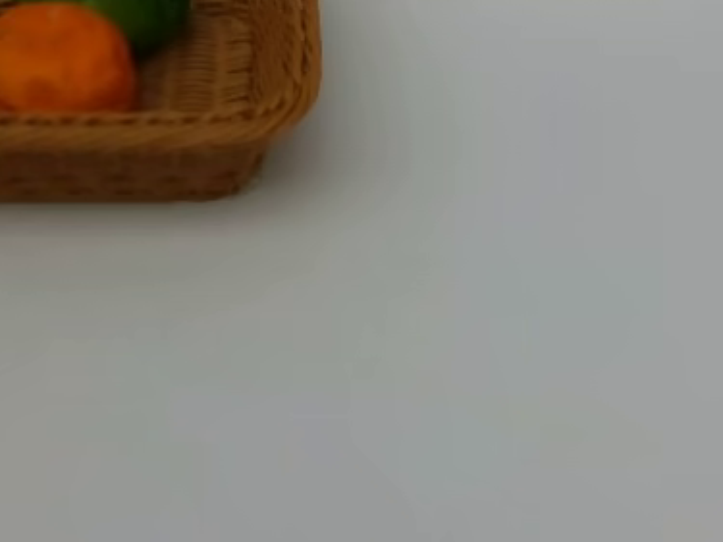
Find the depth of pixel (494, 265). Report lengths in inches. Answer: 21 inches
Camera-to-pixel (427, 107) range? Report lengths in inches. Answer: 24 inches
If you measured straight from pixel (427, 107) to pixel (261, 361) with a ruler, what would you get? Report lengths in inches. Answer: 8 inches
Which is the more faraway one, pixel (600, 68) or pixel (139, 178)? Answer: Pixel (600, 68)
Tell me how far into the scene pixel (627, 394) sits, measured from the camera. Report lengths in inches. Answer: 19 inches
Depth of pixel (261, 361) from the viewer? Report lengths in inches. Answer: 19 inches
So how far away from us is pixel (139, 130) in this picture? Report lengths in inches. Answer: 20 inches
Estimate the distance that separates pixel (600, 68) and pixel (139, 130). Report lengths in inches. Answer: 11 inches
